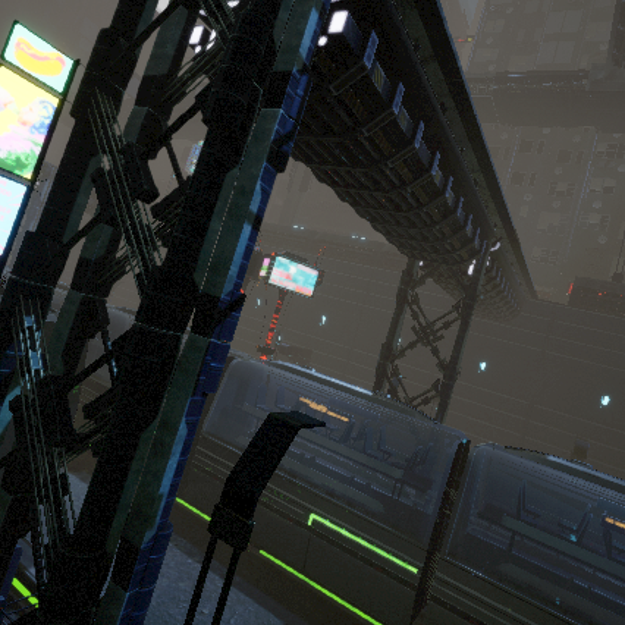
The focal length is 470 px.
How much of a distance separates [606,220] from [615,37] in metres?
14.3

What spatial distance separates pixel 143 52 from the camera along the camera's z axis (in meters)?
77.5

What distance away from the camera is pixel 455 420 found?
29184mm

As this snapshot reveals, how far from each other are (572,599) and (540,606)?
0.72m

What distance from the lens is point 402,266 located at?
109ft

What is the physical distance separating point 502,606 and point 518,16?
50.1 metres

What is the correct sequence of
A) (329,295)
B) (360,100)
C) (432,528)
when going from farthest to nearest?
1. (329,295)
2. (432,528)
3. (360,100)

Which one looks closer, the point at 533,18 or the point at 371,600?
the point at 371,600

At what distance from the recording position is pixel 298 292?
73.3ft

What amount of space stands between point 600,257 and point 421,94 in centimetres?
3282

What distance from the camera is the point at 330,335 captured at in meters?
34.6

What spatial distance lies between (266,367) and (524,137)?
96.9 feet

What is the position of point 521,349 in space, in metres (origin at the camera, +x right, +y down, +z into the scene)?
(12.57, 2.17, 27.98)

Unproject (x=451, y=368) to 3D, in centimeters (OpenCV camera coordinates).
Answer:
(500, 198, 1686)

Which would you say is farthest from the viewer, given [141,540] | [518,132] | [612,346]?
[518,132]

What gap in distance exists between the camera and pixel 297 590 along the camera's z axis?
14.6 metres

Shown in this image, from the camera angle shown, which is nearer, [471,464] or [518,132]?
[471,464]

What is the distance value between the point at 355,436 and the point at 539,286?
2940 centimetres

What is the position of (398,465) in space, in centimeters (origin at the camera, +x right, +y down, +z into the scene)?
(241, 422, 1329)

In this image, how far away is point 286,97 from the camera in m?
5.81

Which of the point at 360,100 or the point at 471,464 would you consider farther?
the point at 471,464

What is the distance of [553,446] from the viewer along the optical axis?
1041 inches

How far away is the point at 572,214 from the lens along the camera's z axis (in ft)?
125
